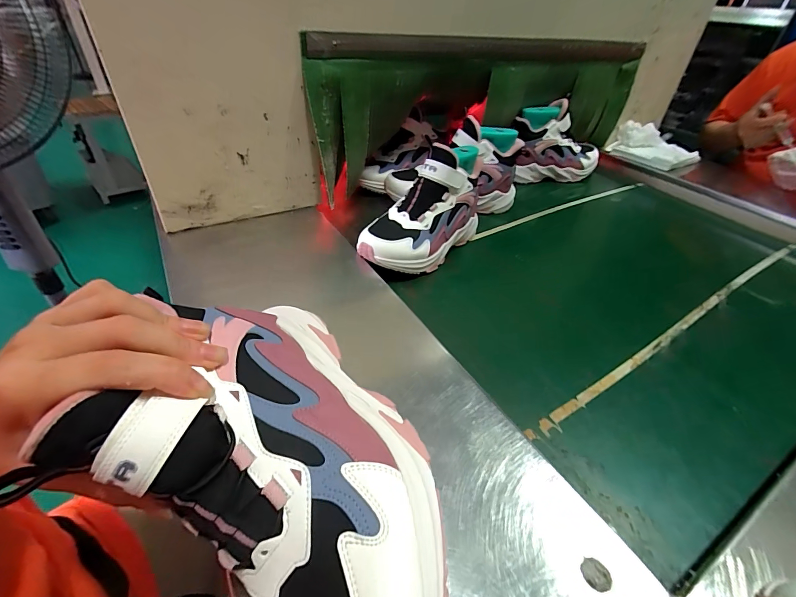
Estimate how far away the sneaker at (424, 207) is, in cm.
54.8
